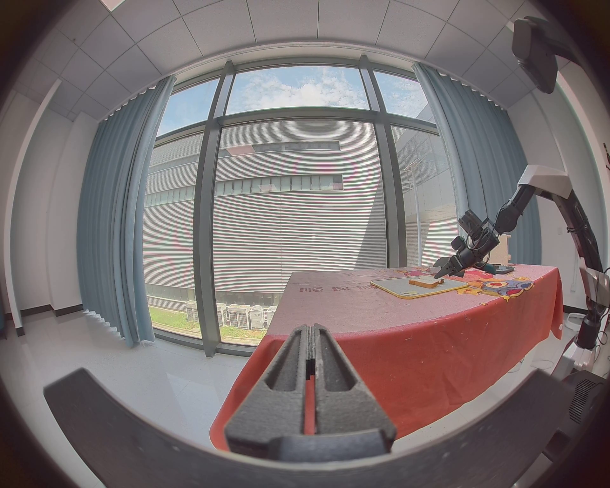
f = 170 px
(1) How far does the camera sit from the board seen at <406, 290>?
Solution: around 38.7 cm
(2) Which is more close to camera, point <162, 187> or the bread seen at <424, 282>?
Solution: the bread seen at <424, 282>
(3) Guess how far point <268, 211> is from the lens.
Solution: around 122.2 cm
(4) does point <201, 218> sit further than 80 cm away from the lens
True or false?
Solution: true
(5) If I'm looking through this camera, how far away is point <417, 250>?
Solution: around 115.2 cm
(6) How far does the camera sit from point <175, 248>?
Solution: around 120.6 cm
